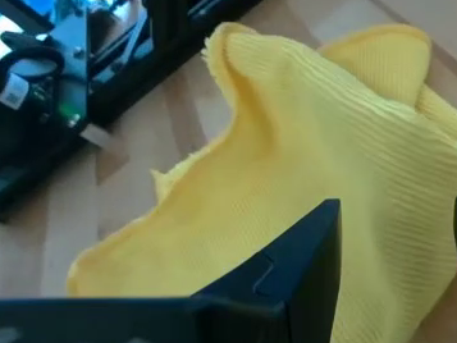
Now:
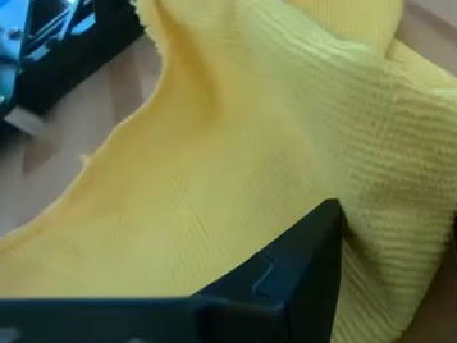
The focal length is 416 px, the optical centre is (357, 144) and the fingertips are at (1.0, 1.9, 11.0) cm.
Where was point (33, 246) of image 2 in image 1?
[128, 254]
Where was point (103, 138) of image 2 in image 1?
[171, 159]
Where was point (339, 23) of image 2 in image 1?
[378, 74]
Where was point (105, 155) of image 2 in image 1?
[183, 182]
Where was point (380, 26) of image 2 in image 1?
[413, 76]
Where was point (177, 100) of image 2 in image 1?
[242, 139]
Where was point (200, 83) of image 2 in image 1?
[260, 124]
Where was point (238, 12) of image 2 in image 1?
[294, 69]
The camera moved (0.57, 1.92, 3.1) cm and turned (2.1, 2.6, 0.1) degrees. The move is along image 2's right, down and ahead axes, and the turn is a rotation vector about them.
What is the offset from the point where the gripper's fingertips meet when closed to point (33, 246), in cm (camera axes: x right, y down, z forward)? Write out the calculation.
Same point in image 1: (128, 254)
Lens distortion: small
Corrected for the turn = (128, 254) rotated by (-2.1, -2.6, -0.1) degrees = (100, 274)
Shift in x = 100 - 33 = 67 px
Pixels from centre = 100 - 357 = -257 px
Depth = (focal length × move right - pixels from centre × move ahead) / shift = (416 × 0.57 - (-257) × 3.1) / 67 = (237.12 - (-796.7)) / 67 = 1033.82 / 67 = 15.4 cm
Right of the camera = (x - centre x) × depth / focal length = (33 - 357) × 15.4 / 416 = -12.0 cm
Down from the camera = (y - centre y) × depth / focal length = (246 - 144) × 15.4 / 416 = 3.8 cm
From the fingertips = (right, down, depth) - fingertips = (-12.0, 3.8, 15.4) - (1.0, 1.9, 11.0) = (-13.0, 1.9, 4.4) cm
Is that point where the fingertips would close? no
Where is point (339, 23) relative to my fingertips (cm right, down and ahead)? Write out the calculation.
Same point in image 1: (378, 74)
Lens distortion: small
Corrected for the turn = (378, 74) rotated by (-2.1, -2.6, -0.1) degrees = (359, 90)
Shift in y = 90 - 23 = 67 px
Pixels from centre = 90 - 144 = -54 px
Depth = (focal length × move down - pixels from centre × move ahead) / shift = (416 × 1.92 - (-54) × 3.1) / 67 = (798.72 - (-167.4)) / 67 = 966.12 / 67 = 14.4 cm
Right of the camera = (x - centre x) × depth / focal length = (339 - 357) × 14.4 / 416 = -0.6 cm
Down from the camera = (y - centre y) × depth / focal length = (23 - 144) × 14.4 / 416 = -4.2 cm
From the fingertips = (right, down, depth) - fingertips = (-0.6, -4.2, 14.4) - (1.0, 1.9, 11.0) = (-1.6, -6.1, 3.4) cm
Is that point where the fingertips would close? no
